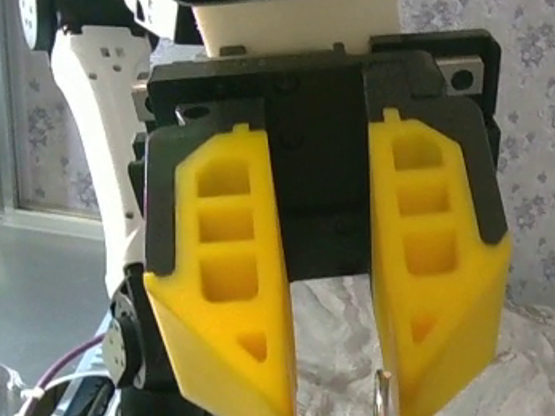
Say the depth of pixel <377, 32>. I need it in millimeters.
Around 164 millimetres.
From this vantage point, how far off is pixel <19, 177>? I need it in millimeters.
Roughly 762 millimetres.
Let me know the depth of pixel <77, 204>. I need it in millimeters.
About 777 millimetres from the camera.
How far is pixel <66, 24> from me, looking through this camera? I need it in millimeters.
That's 475 millimetres.
